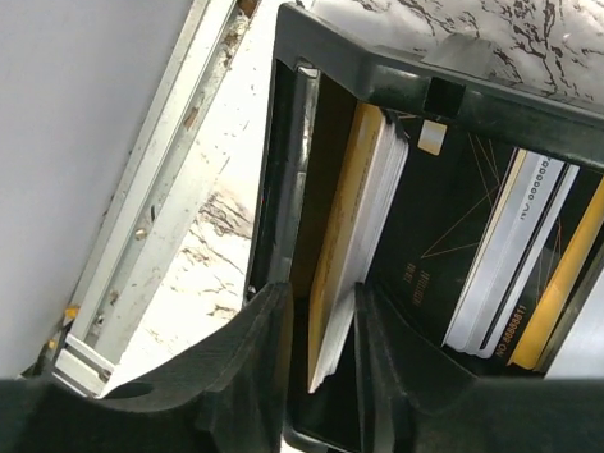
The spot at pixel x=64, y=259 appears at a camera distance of 29.0 centimeters.
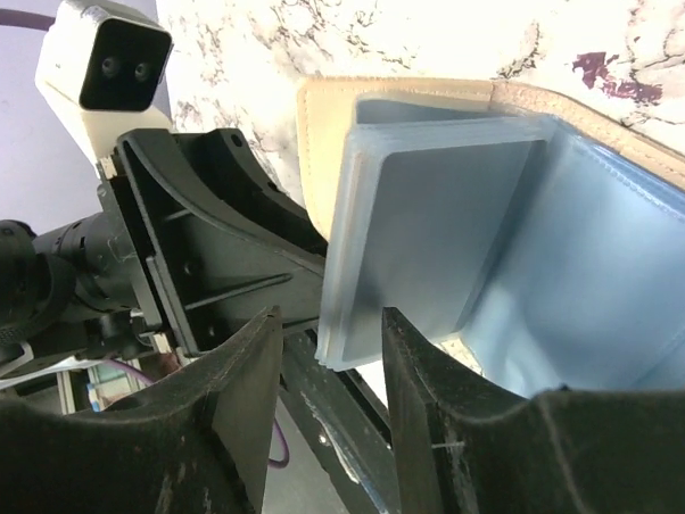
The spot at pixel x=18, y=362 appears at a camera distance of 26.0 centimeters.
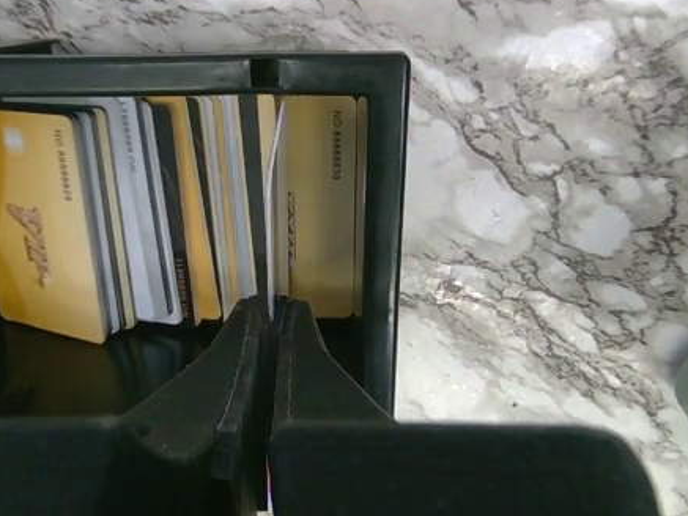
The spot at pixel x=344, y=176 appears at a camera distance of 22.2 centimeters.
